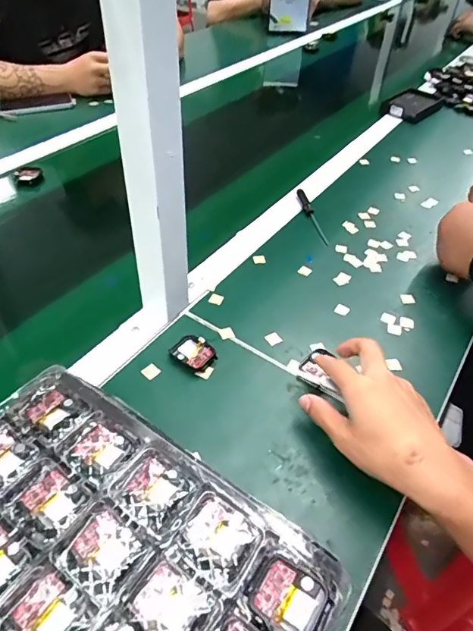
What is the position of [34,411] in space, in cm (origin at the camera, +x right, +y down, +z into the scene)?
(-16.7, 7.9, 37.6)

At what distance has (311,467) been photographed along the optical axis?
41.5cm

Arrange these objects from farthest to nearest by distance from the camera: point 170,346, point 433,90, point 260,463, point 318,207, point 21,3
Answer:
point 433,90, point 21,3, point 318,207, point 170,346, point 260,463

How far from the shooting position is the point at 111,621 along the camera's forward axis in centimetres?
27.0

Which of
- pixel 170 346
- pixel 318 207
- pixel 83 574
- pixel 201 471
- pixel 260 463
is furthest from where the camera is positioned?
pixel 318 207

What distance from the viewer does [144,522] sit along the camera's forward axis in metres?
0.31

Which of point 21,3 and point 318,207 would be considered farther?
point 21,3

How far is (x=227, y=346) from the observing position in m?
0.51

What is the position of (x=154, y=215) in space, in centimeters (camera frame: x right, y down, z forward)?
(-7.8, -9.4, 42.8)

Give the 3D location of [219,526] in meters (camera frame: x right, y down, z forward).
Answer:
(-0.012, 0.146, 0.315)

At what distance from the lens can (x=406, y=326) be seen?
0.55 metres

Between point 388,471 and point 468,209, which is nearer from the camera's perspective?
point 388,471

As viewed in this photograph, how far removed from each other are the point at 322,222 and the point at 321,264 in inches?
3.94

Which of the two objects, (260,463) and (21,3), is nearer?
(260,463)

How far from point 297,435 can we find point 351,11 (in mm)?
1743

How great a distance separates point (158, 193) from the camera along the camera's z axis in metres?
0.41

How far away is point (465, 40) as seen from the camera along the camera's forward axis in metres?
1.52

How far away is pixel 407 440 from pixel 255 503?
132mm

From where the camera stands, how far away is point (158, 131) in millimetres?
373

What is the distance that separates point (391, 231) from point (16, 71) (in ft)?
2.72

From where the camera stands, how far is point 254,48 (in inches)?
63.42

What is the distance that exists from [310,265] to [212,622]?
0.45m

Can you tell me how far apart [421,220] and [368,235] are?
0.11 m
